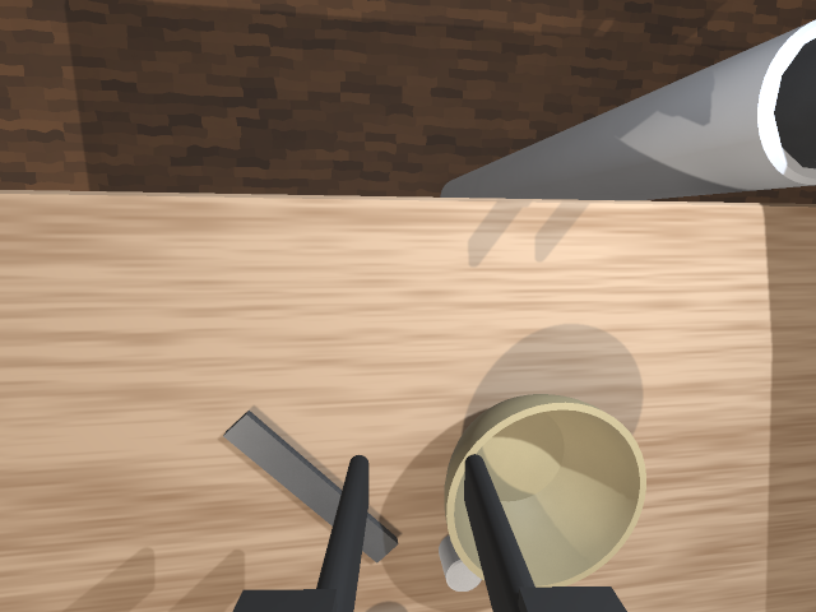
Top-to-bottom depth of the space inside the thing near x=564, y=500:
0.045 m
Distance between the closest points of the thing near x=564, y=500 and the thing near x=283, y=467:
0.050 m
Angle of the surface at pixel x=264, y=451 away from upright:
90 deg
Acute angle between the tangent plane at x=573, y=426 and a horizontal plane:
57 deg
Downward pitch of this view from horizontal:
76 deg
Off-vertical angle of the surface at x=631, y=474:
7 deg
